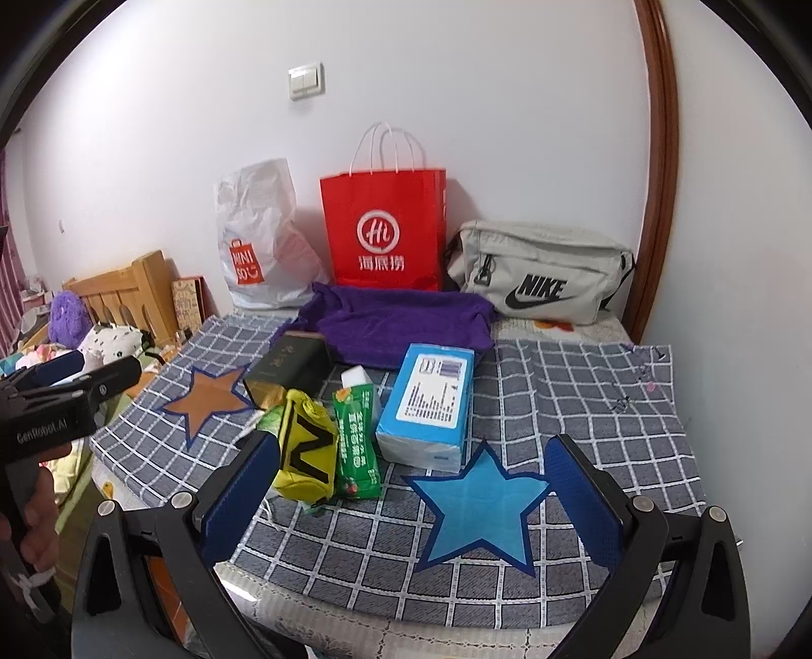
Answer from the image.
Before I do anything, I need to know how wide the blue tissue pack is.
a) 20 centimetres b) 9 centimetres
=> b
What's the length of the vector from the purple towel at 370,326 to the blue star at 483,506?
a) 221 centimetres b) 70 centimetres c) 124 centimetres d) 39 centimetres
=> d
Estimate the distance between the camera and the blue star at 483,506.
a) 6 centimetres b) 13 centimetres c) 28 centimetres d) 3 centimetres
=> c
